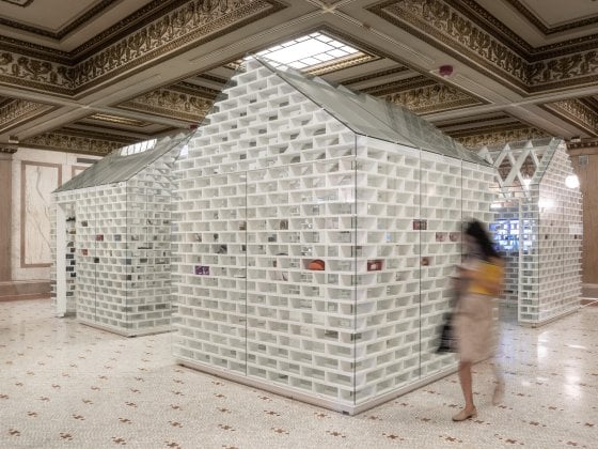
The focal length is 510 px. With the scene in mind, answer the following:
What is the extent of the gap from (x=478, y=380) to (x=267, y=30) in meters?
4.25

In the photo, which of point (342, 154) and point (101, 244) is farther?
point (101, 244)

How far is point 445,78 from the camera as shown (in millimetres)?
7127

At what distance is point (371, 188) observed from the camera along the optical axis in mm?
4206

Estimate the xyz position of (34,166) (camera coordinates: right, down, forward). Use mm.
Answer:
(-6548, -1442, 12465)

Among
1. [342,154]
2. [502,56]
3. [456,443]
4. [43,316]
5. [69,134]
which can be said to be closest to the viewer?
[456,443]

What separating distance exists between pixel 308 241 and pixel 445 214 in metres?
1.62

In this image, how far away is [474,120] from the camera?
1182cm

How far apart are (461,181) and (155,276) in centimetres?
446

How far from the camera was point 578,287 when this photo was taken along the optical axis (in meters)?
9.73

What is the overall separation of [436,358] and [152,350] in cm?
339

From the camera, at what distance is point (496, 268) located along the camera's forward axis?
3892 mm

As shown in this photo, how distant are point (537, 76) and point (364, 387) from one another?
605 centimetres

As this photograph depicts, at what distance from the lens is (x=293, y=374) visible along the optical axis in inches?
177

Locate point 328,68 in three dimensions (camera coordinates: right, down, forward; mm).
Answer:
(482, -2579, 8541)

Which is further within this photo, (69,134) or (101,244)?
(69,134)

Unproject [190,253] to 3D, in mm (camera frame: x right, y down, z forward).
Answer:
(-1158, 313, 5432)

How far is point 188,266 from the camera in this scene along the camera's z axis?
17.9 feet

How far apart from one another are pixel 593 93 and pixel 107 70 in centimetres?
708

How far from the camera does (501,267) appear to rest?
13.0 feet

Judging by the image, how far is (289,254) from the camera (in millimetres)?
4532

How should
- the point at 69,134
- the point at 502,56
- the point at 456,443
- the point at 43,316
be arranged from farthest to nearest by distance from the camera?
1. the point at 69,134
2. the point at 43,316
3. the point at 502,56
4. the point at 456,443

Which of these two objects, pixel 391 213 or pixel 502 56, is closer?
pixel 391 213
